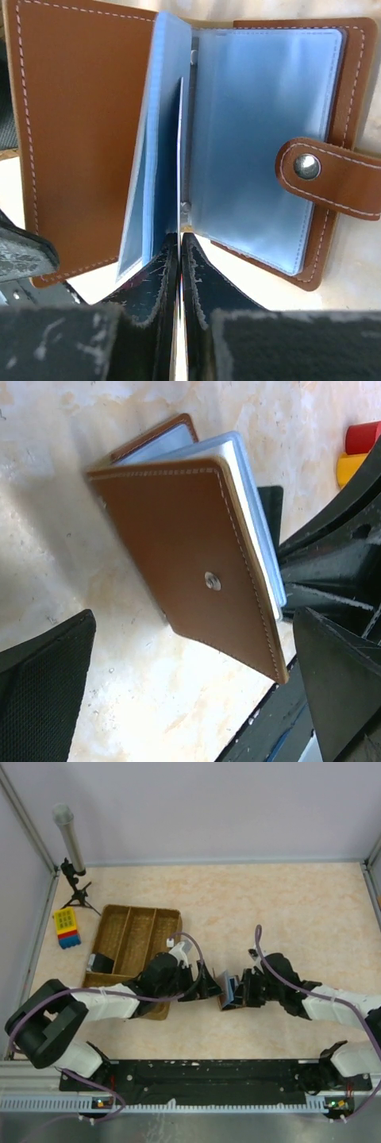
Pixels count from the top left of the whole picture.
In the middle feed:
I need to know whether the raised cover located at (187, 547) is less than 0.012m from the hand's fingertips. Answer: No.
